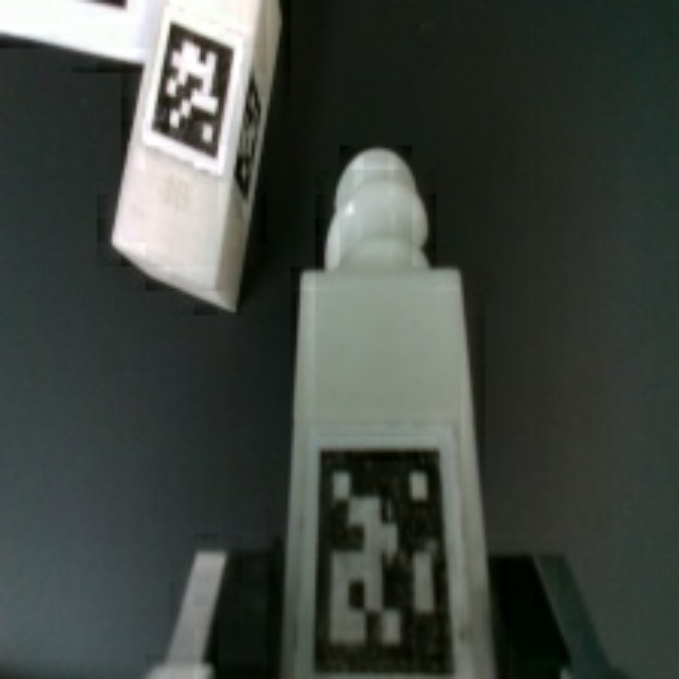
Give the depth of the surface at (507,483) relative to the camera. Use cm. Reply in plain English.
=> Depth: 16.1 centimetres.
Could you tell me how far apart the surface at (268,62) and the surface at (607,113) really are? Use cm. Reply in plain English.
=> It's about 12.2 centimetres.
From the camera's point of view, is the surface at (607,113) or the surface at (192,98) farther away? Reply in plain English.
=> Farther: the surface at (607,113)
